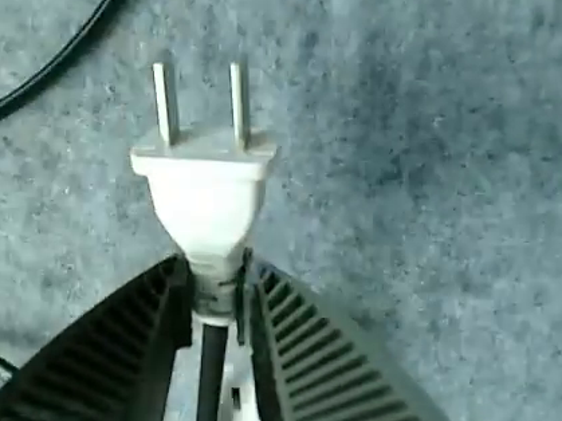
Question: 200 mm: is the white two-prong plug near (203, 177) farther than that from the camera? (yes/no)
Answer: no

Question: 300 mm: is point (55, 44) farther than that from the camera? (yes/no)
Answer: no

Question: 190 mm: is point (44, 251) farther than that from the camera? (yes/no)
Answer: no

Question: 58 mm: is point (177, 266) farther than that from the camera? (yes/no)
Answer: yes

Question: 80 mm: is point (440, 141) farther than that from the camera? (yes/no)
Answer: yes

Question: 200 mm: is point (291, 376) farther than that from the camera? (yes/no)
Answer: no

